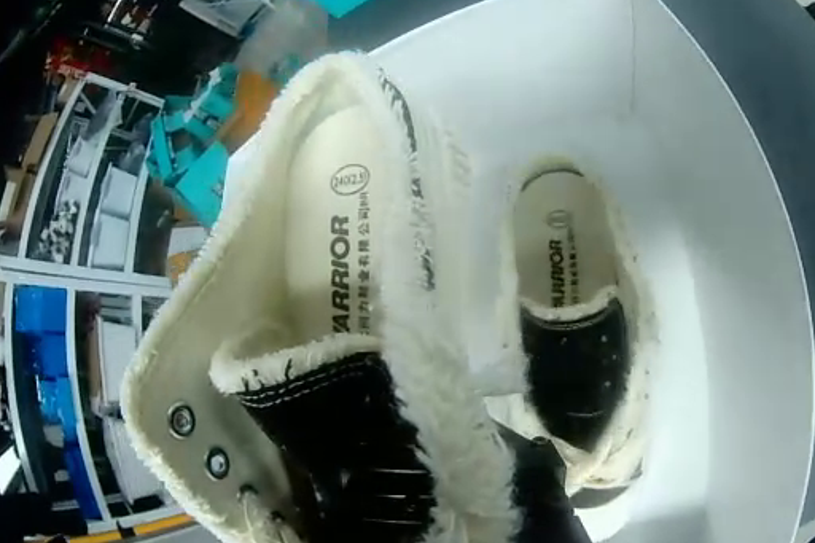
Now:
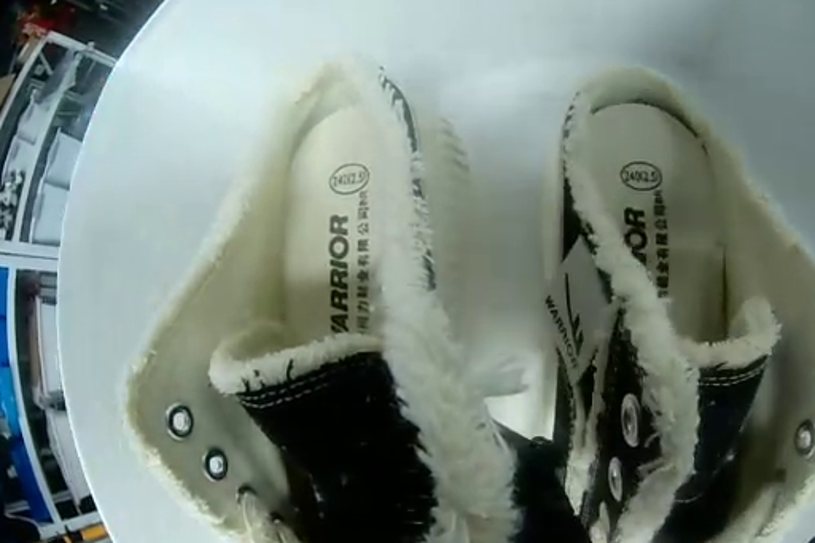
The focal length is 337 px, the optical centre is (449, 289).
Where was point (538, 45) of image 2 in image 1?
[511, 124]
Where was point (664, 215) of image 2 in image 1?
[573, 242]
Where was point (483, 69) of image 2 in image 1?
[474, 148]
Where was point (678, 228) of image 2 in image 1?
[583, 248]
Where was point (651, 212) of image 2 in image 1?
[566, 240]
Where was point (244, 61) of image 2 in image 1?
hidden
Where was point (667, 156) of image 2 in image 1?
[577, 204]
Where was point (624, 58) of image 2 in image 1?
[569, 125]
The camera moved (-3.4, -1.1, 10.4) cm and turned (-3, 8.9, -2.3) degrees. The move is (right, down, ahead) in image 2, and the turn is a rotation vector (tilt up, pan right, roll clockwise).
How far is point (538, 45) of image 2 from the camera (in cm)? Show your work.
Match in image 1: (511, 124)
Lens distortion: too large to triangulate
Depth ~ 15.4 cm
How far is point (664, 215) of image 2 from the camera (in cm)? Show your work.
Match in image 1: (573, 242)
Lens distortion: too large to triangulate
Depth ~ 10.9 cm
